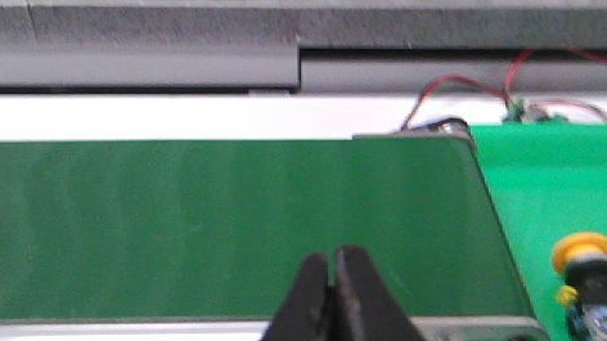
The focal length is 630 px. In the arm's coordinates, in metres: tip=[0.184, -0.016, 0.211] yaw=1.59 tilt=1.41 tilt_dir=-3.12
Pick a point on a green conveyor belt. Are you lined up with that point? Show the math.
Green conveyor belt: pixel (192, 225)
Going straight down, the gripper lands: below the image
Offset right in the image ≈ -0.076 m
Offset up in the image ≈ 0.177 m
Image right, in the arm's axes = (cos(yaw), sin(yaw)) = (cos(1.59), sin(1.59)) = (-0.019, 1.000)
Image up, in the arm's axes = (-sin(yaw), cos(yaw)) = (-1.000, -0.019)
Move = offset right × image right + offset up × image up = -0.076 × (-0.019, 1.000) + 0.177 × (-1.000, -0.019) = (-0.176, -0.079) m
Goal = tip + move = (0.184, -0.016) + (-0.176, -0.079) = (0.008, -0.095) m
Distance to move = √((-0.176)² + (-0.079)²) = 0.193 m
Lined up (within 0.02 m)? 0.193 ≥ 0.02, so no
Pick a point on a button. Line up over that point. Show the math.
Button: pixel (598, 303)
Going straight down, the gripper lands: below the image
Offset right in the image ≈ 0.137 m
Offset up in the image ≈ 0.161 m
Image right, in the arm's axes = (cos(yaw), sin(yaw)) = (cos(1.59), sin(1.59)) = (-0.019, 1.000)
Image up, in the arm's axes = (-sin(yaw), cos(yaw)) = (-1.000, -0.019)
Move = offset right × image right + offset up × image up = 0.137 × (-0.019, 1.000) + 0.161 × (-1.000, -0.019) = (-0.164, 0.134) m
Goal = tip + move = (0.184, -0.016) + (-0.164, 0.134) = (0.020, 0.118) m
Distance to move = √((-0.164)² + 0.134²) = 0.212 m
Lined up before the move (within 0.02 m)? 0.212 ≥ 0.02, so no
